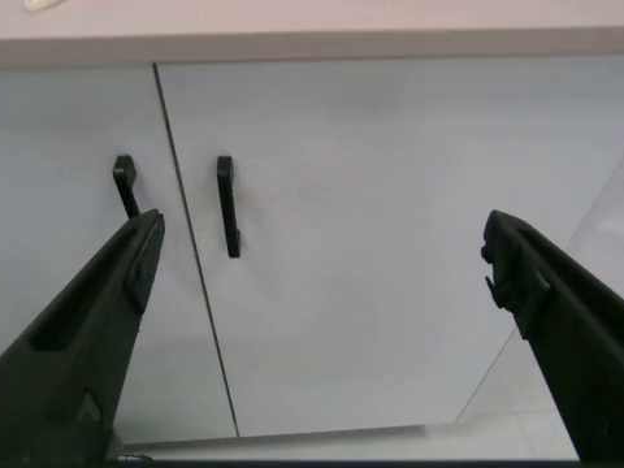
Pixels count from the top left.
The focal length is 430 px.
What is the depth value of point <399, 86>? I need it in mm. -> Its depth is about 306mm.
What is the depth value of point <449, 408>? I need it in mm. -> Its depth is about 687mm.
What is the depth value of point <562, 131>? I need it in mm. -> Its depth is about 341mm.
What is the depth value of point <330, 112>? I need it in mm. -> Its depth is about 317mm.
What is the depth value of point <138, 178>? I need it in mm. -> Its depth is about 347mm.
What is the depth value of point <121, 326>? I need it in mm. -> Its depth is about 91mm.
